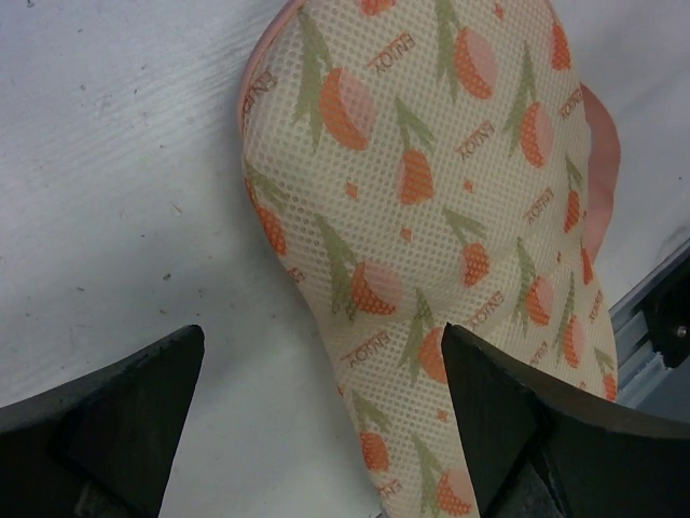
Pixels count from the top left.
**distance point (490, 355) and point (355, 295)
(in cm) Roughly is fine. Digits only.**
7

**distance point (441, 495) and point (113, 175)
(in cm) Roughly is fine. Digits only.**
21

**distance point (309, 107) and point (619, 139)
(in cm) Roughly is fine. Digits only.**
24

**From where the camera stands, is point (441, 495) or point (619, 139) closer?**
point (441, 495)

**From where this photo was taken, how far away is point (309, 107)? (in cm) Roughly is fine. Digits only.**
15

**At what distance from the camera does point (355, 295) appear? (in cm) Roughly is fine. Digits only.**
18

